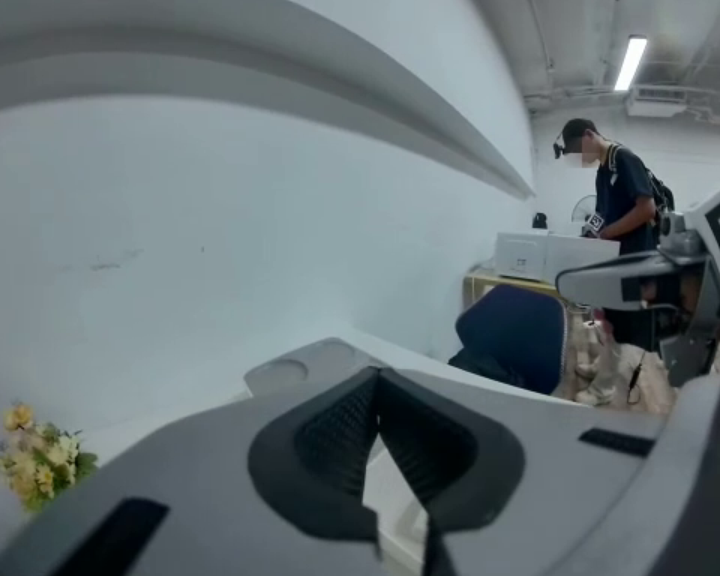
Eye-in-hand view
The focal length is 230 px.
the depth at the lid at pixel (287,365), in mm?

Depth: 370 mm.

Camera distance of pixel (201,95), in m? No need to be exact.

Pixel (201,95) sits about 0.28 m away.

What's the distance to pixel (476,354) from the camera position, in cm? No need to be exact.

Roughly 83 cm.

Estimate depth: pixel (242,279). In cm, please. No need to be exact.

Approximately 43 cm.

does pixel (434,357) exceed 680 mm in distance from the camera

yes

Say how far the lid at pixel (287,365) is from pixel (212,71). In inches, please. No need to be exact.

About 22 in, straight-line.

